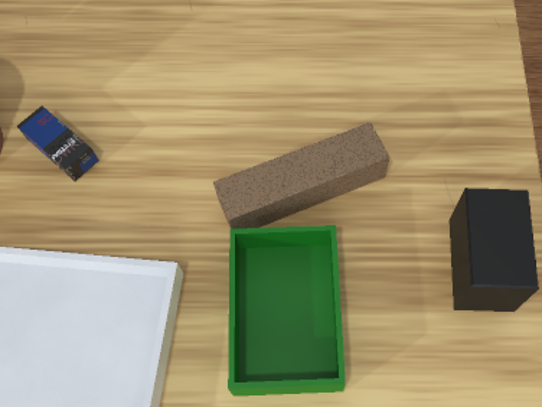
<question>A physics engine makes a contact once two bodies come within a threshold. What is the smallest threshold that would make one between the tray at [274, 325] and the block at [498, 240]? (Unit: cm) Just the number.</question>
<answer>7.9</answer>
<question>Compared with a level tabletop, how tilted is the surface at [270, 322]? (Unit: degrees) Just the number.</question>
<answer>0</answer>
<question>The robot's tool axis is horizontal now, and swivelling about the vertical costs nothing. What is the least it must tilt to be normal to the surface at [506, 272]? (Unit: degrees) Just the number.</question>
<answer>90</answer>
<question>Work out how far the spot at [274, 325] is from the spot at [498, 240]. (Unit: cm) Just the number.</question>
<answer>15.7</answer>
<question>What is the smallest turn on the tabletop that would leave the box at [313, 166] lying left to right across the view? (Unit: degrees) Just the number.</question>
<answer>22</answer>
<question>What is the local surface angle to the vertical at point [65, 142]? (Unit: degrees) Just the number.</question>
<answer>90</answer>
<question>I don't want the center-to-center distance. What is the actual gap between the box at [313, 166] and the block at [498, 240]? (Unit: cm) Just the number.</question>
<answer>5.7</answer>
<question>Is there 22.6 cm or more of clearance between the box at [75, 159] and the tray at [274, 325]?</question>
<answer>no</answer>
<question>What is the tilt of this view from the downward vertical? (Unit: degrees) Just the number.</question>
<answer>26</answer>
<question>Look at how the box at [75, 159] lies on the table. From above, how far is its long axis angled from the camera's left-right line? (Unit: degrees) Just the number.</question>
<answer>43</answer>
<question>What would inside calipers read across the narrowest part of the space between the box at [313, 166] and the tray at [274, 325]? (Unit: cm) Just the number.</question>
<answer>0.6</answer>
